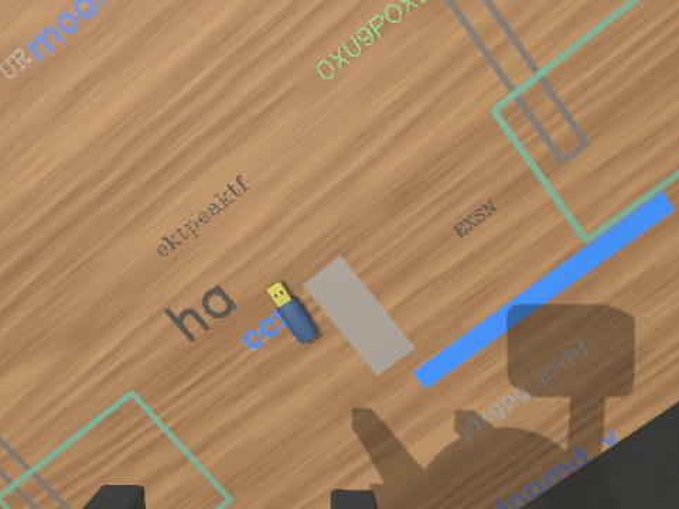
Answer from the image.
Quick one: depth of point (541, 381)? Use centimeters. 30.0 cm, roughly.
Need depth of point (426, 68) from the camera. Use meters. Looks like 0.269 m.
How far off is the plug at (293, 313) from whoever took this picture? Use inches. About 11.1 in.
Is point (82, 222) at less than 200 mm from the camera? no
